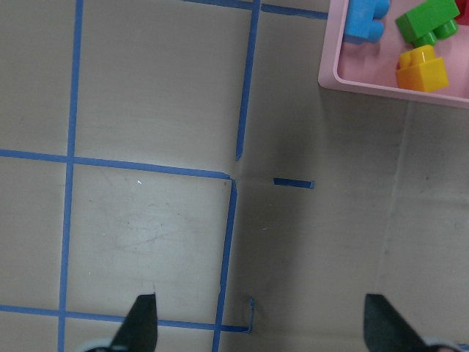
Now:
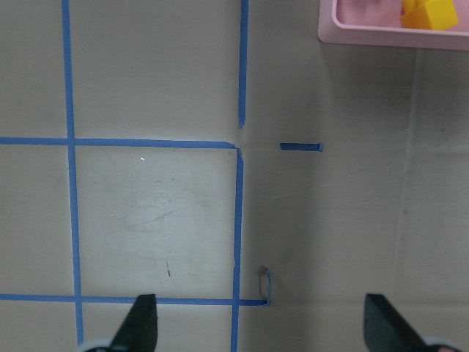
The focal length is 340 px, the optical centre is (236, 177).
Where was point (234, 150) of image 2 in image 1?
[229, 181]
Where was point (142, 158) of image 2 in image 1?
[139, 181]
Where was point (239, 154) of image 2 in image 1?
[234, 185]
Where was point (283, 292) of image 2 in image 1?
[264, 321]
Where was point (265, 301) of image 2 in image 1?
[246, 329]
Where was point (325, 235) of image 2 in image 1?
[309, 269]
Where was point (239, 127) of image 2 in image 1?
[236, 160]
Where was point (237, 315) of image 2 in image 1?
[218, 340]
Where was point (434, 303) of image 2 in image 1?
hidden
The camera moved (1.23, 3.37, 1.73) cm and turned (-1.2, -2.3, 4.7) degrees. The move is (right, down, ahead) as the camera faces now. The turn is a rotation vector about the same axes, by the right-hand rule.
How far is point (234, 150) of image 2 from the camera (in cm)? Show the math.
In image 1: (229, 181)
Lens distortion: small
Without the rotation = (229, 181) rotated by (1.2, 2.3, -4.7) degrees = (243, 174)
Disparity in y = 174 − 150 = 24 px
Pixels from centre = 174 − 177 = -3 px
Depth = (focal length × move down − pixels from centre × move ahead) / disparity = (340 × 3.37 − (-3) × 1.73) / 24 = (1145.8 − (-5.19)) / 24 = 1150.99 / 24 = 48.0 cm
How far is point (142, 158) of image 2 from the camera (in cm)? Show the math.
In image 1: (139, 181)
Lens distortion: small
Without the rotation = (139, 181) rotated by (1.2, 2.3, -4.7) degrees = (154, 181)
Disparity in y = 181 − 158 = 23 px
Pixels from centre = 181 − 177 = 4 px
Depth = (focal length × move down − pixels from centre × move ahead) / disparity = (340 × 3.37 − 4 × 1.73) / 23 = (1145.8 − 6.92) / 23 = 1138.88 / 23 = 49.5 cm
